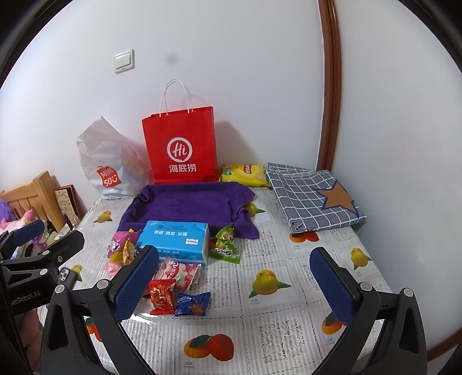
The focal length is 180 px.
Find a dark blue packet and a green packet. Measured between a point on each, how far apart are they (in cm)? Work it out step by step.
Dark blue packet: pixel (188, 305), depth ~ 26.1 cm
Green packet: pixel (225, 250), depth ~ 36.3 cm
Offset in the image plane ~ 9.8 cm
Depth offset = 36.3 - 26.1 = 10.2 cm
Total distance = sqrt(offset in the image plane**2 + depth offset**2) = sqrt(9.8**2 + 10.2**2) = 14.1 cm
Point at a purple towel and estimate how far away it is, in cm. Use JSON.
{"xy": [214, 203], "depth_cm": 53.8}
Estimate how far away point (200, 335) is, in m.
0.230
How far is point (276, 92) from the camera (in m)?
0.566
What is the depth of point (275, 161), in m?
0.715
